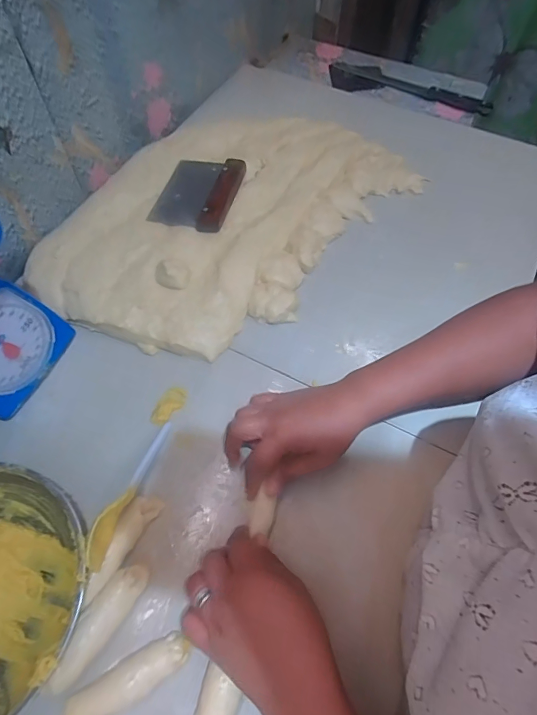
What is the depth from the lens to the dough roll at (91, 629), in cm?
32.9
